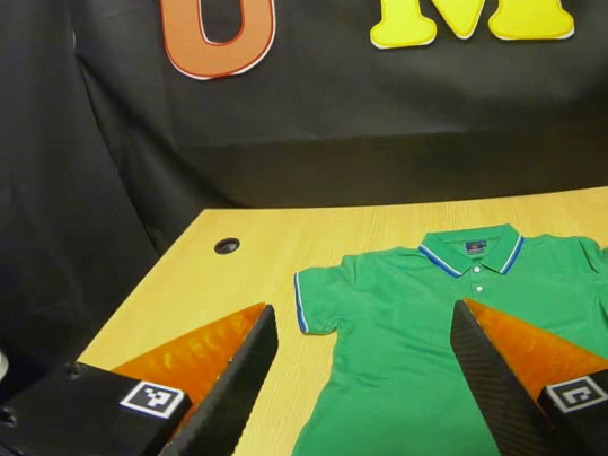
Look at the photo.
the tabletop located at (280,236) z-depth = 27.5 in
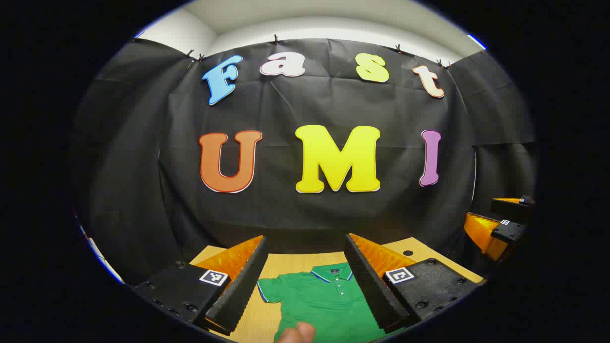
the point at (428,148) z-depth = 22.7 in
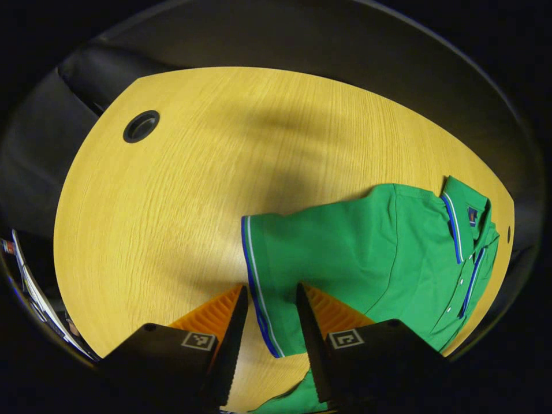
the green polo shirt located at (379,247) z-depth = 5.5 in
